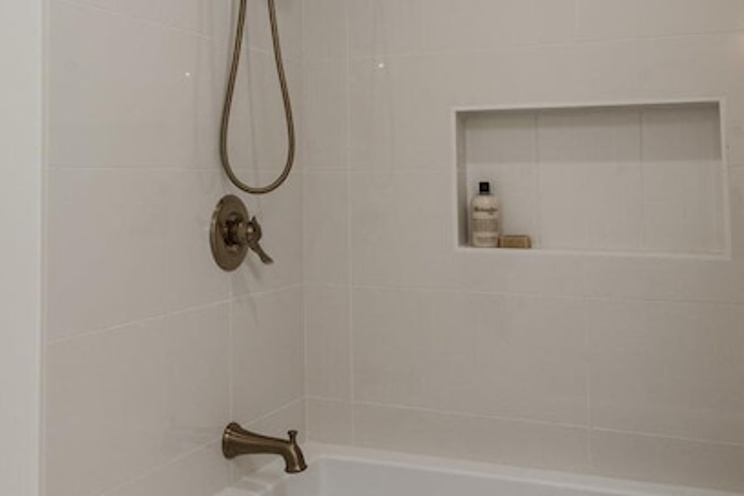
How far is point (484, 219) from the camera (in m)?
2.33
